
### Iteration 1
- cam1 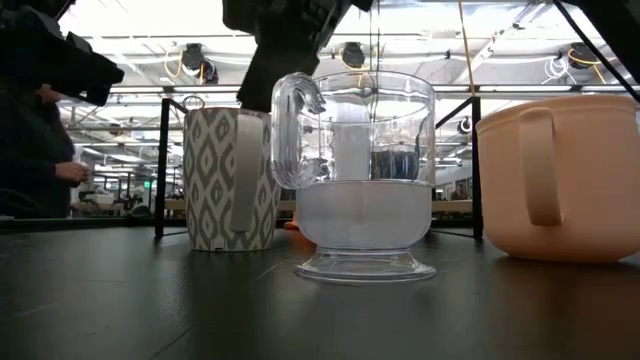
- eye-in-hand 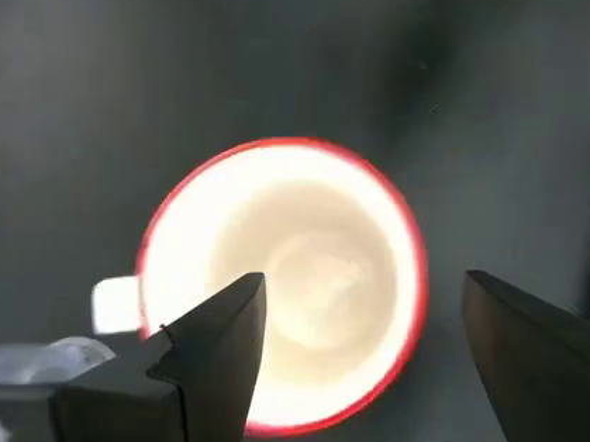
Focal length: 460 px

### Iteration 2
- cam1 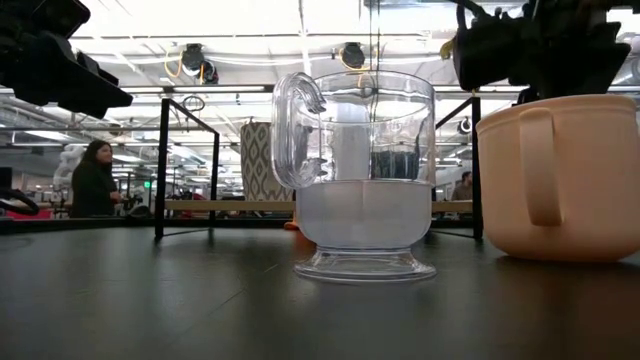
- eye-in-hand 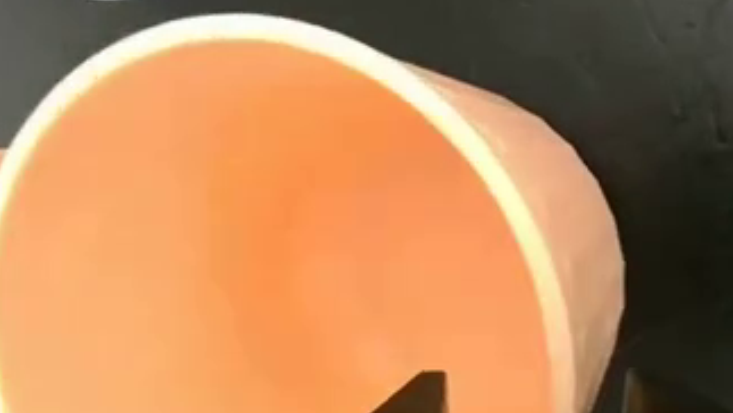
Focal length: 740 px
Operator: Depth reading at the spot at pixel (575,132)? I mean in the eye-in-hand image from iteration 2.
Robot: 16.4 centimetres
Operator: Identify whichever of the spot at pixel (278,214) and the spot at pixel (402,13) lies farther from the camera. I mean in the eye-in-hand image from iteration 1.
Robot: the spot at pixel (402,13)
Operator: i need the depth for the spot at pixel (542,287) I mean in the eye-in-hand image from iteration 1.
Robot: 21.7 centimetres
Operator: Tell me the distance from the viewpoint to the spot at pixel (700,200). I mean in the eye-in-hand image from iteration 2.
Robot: 15.2 centimetres
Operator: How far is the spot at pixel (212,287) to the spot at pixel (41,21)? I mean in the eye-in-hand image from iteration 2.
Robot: 13.0 centimetres
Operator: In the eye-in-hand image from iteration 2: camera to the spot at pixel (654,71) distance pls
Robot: 15.7 centimetres
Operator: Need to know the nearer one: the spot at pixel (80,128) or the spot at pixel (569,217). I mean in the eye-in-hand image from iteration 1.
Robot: the spot at pixel (569,217)
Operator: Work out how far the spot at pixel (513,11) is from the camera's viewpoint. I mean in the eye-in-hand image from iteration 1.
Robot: 24.1 centimetres
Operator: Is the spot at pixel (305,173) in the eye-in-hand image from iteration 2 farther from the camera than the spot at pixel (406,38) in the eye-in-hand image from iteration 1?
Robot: nope
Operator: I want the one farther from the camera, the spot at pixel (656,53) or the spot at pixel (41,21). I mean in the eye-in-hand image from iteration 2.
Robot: the spot at pixel (41,21)
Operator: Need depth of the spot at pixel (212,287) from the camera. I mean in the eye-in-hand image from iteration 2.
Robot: 14.1 centimetres
